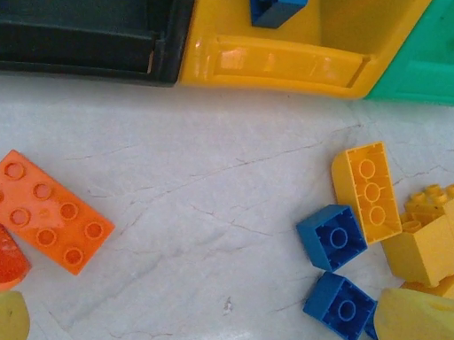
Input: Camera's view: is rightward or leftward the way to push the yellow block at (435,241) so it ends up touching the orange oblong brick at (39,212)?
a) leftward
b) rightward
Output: a
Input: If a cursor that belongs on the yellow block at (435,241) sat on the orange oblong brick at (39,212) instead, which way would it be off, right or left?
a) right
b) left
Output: b
